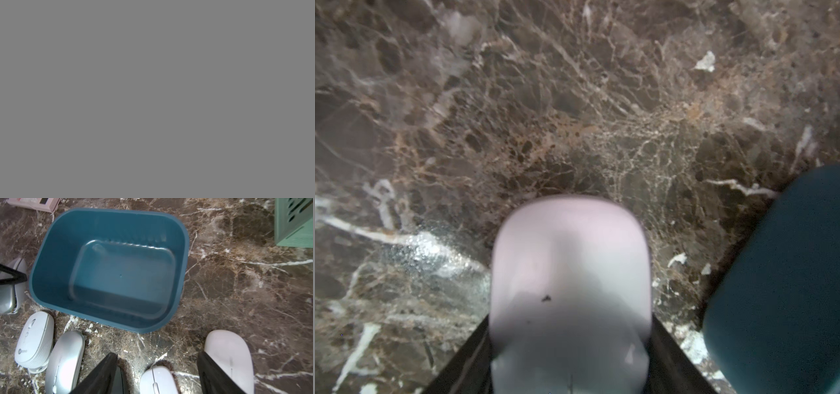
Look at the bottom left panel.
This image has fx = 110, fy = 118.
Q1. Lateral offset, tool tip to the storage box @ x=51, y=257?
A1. left by 19.1 cm

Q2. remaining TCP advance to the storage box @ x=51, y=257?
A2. 14.2 cm

